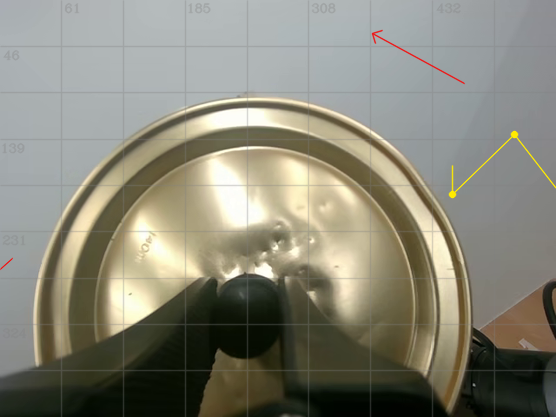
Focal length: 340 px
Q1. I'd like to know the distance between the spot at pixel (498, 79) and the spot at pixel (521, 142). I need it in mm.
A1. 115

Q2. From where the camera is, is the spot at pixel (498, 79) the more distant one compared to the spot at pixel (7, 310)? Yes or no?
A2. yes

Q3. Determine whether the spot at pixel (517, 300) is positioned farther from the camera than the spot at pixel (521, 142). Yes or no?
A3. yes

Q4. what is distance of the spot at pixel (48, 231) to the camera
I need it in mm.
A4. 391

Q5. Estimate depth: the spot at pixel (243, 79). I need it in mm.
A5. 393

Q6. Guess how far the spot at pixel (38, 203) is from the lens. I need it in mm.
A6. 381

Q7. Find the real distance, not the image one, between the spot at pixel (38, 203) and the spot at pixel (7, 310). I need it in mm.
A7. 149

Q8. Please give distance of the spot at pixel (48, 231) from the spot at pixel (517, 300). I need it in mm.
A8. 778

